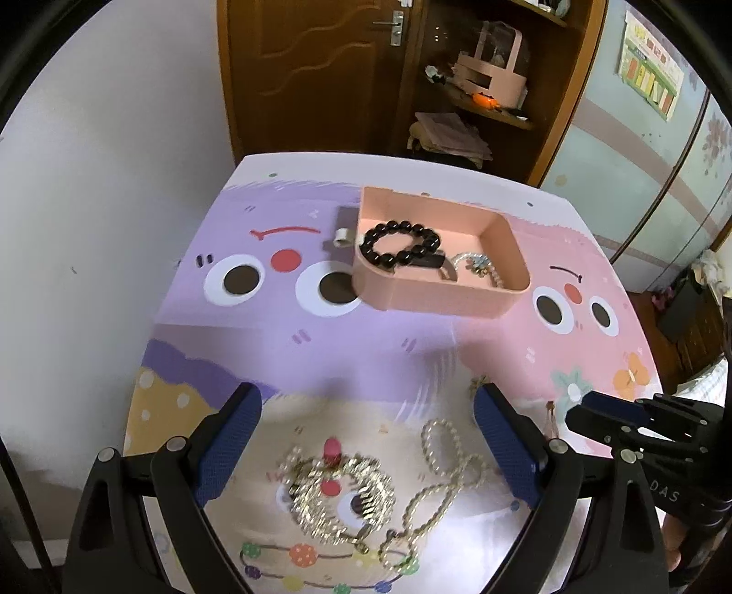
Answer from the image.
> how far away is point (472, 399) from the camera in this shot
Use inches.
8.7in
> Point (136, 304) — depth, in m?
0.674m
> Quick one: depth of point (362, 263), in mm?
227mm
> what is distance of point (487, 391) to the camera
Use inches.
3.9in
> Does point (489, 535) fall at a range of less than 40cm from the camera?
yes
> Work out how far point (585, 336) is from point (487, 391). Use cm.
28.3cm
